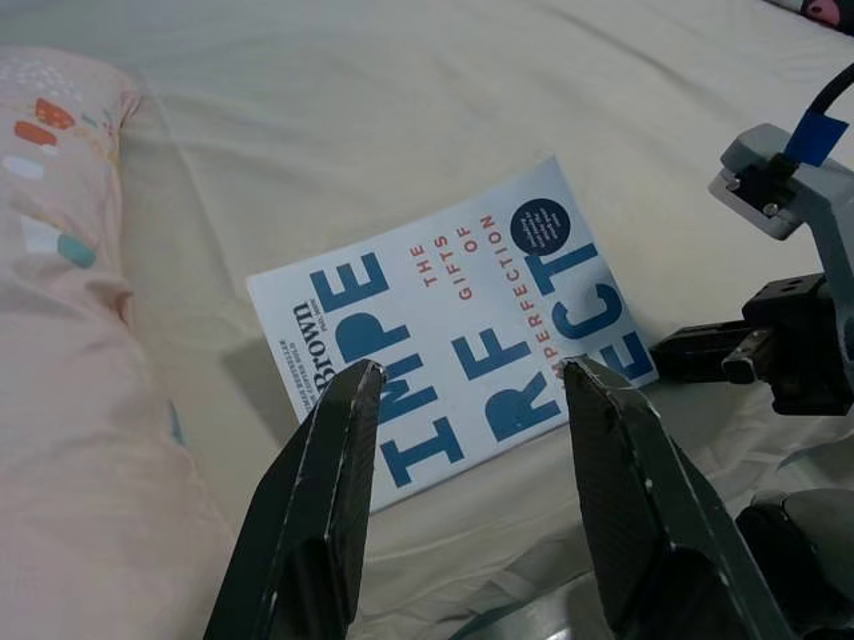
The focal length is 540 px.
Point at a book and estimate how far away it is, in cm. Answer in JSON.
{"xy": [470, 300], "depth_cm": 32.6}
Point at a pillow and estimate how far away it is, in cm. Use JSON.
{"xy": [116, 540], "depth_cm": 22.2}
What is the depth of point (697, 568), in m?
0.065
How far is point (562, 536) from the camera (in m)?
0.344
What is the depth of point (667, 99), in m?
0.500
